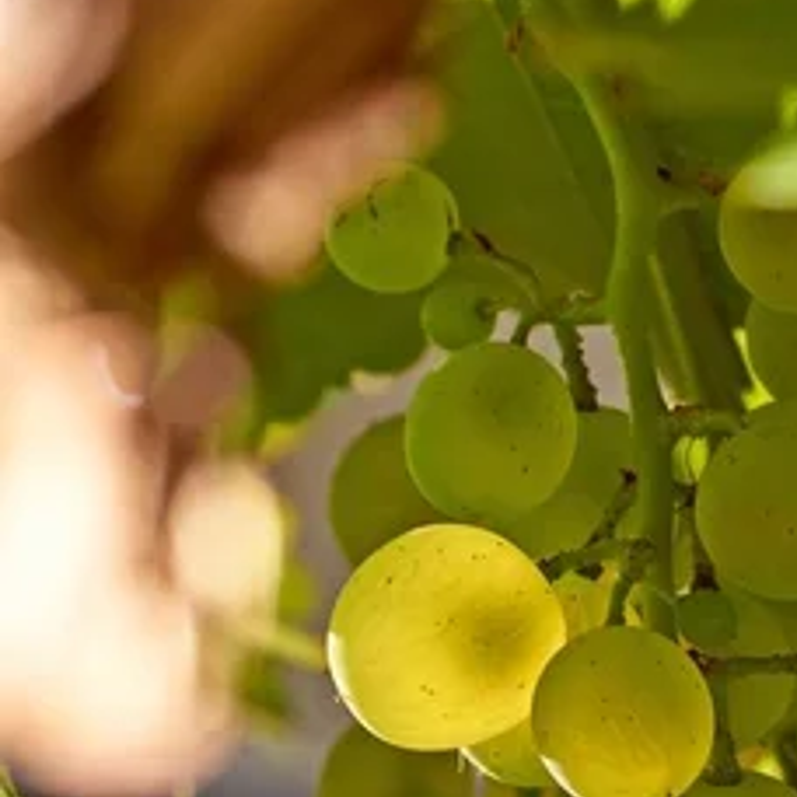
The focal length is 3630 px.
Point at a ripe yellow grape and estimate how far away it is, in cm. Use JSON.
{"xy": [442, 637], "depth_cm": 22.7}
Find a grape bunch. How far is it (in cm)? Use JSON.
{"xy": [616, 760], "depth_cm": 22.3}
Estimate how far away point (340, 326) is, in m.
0.303
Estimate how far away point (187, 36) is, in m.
0.161
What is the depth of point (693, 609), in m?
0.229
